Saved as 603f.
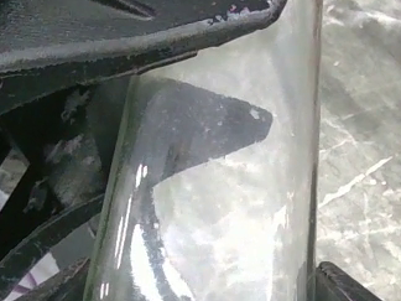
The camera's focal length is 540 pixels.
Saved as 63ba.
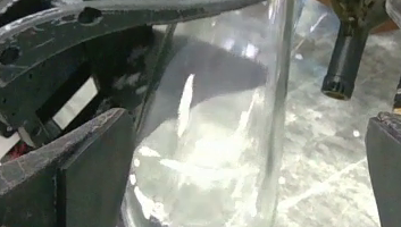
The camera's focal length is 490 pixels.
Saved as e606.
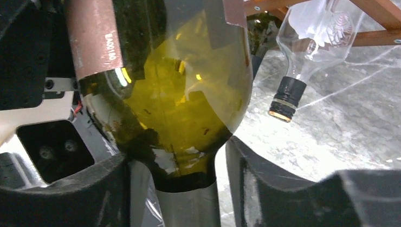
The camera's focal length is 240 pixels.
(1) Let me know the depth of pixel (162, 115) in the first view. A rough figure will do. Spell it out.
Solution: fourteen centimetres
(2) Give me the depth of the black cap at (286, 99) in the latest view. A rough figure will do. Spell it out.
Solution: twenty-seven centimetres
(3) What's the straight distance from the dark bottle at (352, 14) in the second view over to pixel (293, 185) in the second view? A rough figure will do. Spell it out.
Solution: nineteen centimetres
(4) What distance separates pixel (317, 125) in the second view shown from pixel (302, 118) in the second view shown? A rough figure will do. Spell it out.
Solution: two centimetres
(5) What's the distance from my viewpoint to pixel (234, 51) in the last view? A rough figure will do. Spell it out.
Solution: nine centimetres
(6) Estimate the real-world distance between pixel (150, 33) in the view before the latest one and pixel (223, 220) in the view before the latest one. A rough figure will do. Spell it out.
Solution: thirteen centimetres
